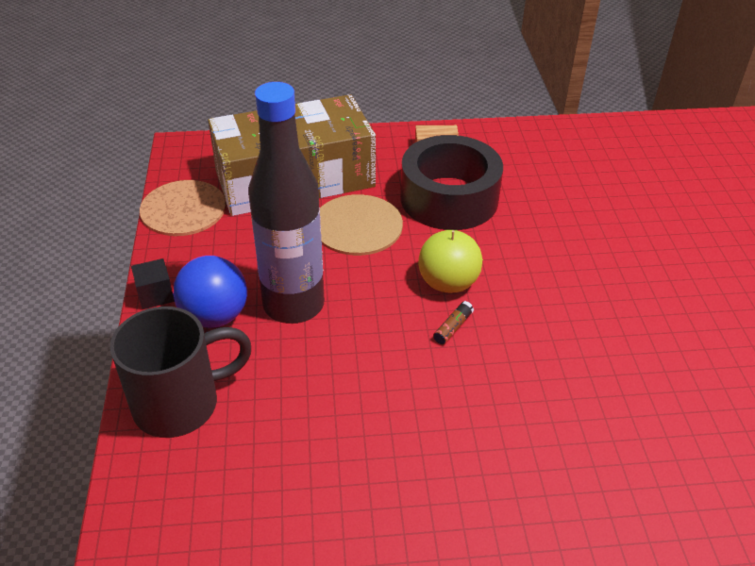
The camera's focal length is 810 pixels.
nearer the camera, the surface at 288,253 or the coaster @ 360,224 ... surface at 288,253
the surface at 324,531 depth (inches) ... 24.3
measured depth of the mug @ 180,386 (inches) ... 25.1
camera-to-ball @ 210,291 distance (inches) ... 28.3
